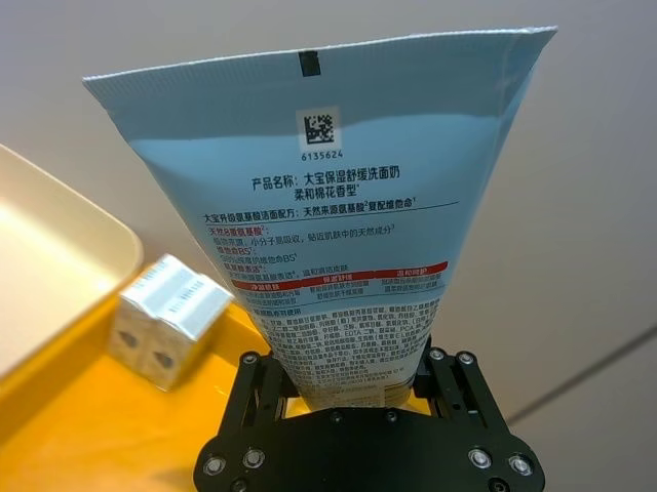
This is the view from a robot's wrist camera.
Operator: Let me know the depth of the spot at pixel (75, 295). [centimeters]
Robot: 40.9 centimeters
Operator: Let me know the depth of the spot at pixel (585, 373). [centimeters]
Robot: 29.5 centimeters
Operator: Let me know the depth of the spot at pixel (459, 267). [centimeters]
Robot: 28.9 centimeters
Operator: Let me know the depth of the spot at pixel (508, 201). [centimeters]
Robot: 25.2 centimeters
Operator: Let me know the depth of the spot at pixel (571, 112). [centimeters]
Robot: 21.5 centimeters
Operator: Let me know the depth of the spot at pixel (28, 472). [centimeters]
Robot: 30.1 centimeters
